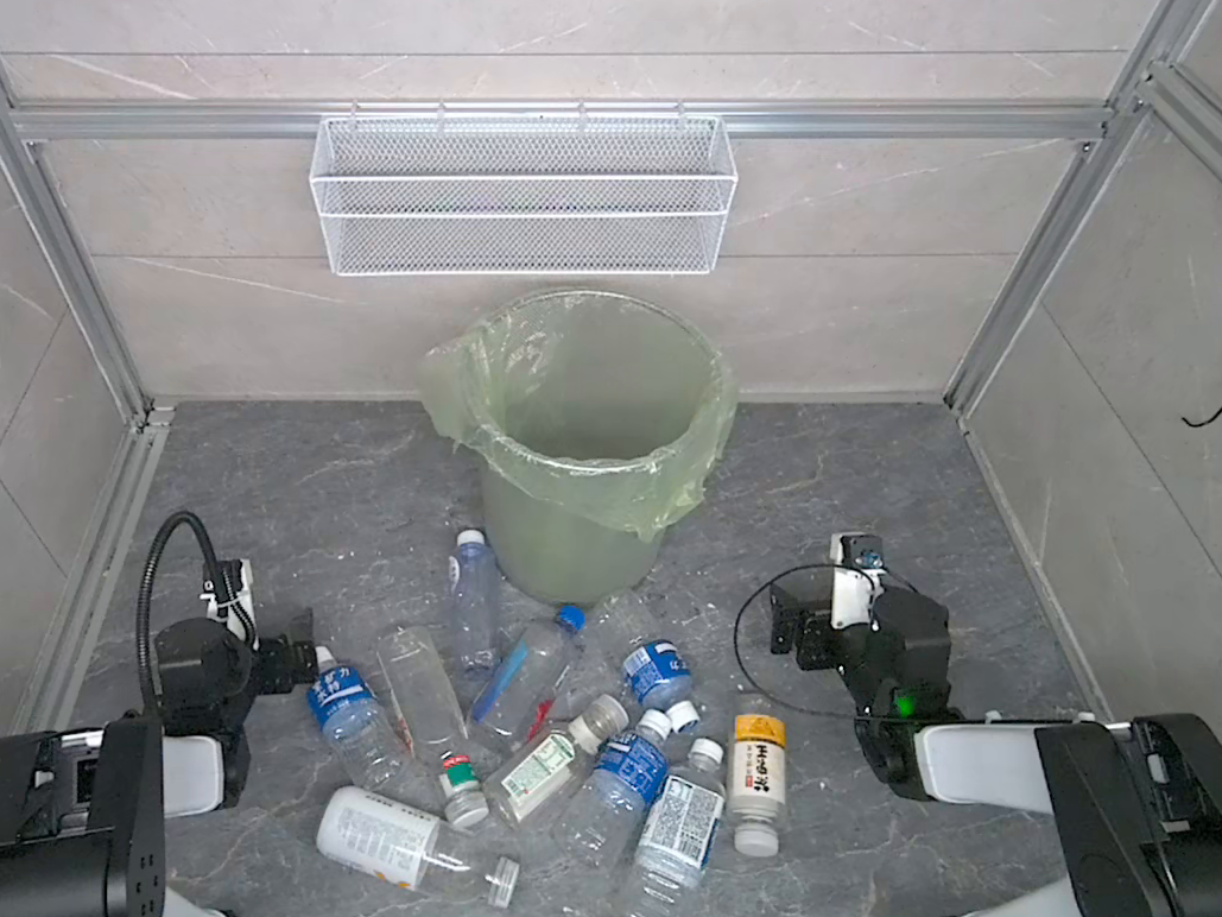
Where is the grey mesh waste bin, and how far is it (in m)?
(559, 551), 0.872 m
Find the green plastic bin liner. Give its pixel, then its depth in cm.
(607, 400), 104.5 cm
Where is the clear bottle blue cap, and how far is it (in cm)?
(532, 662), 95.7 cm
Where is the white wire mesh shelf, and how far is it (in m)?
(515, 207), 0.953 m
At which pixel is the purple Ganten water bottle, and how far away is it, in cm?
(474, 581), 102.8 cm
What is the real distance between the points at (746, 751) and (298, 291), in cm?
77.2
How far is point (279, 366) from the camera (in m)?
1.22
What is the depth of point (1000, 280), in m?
1.11
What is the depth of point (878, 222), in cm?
104.6
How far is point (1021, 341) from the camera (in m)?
1.15
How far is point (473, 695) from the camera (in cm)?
95.2
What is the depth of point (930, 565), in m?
1.06
